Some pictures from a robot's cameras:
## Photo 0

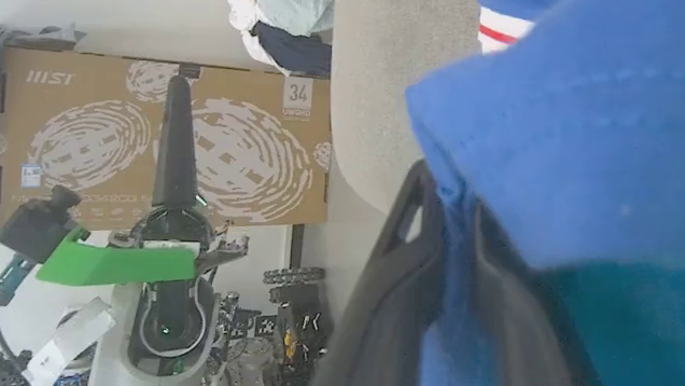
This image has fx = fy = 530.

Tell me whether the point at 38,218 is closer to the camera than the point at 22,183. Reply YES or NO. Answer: YES
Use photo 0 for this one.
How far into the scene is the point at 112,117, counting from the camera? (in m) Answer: 1.46 m or so.
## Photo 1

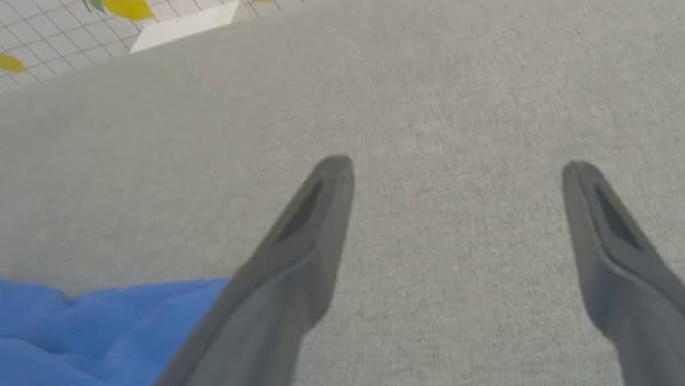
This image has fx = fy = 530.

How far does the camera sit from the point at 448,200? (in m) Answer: 0.27 m, roughly.
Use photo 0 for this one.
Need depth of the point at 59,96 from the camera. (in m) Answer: Somewhere near 1.42 m.
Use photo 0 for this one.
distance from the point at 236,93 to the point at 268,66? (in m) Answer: About 0.14 m apart.
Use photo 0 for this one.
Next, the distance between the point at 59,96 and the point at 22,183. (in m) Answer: Looks like 0.23 m.
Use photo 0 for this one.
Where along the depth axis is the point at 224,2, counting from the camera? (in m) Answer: Approximately 1.57 m.
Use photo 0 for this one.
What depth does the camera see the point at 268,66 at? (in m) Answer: 1.60 m from the camera.
